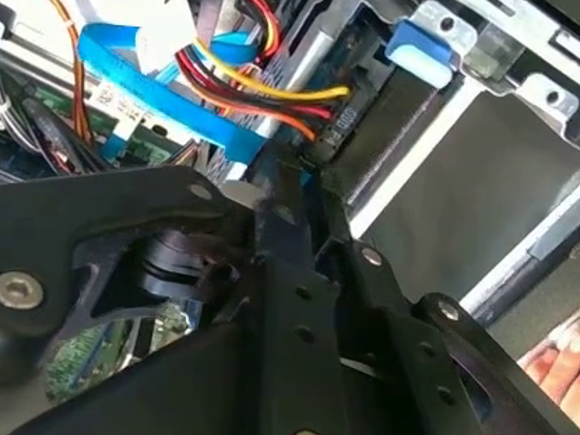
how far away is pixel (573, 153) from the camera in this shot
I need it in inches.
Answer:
6.5in
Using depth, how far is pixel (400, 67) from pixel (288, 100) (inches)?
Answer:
1.2in
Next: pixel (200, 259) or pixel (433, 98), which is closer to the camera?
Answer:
Pixel (200, 259)
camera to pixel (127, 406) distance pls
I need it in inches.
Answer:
2.6in
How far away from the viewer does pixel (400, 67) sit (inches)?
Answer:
5.7in
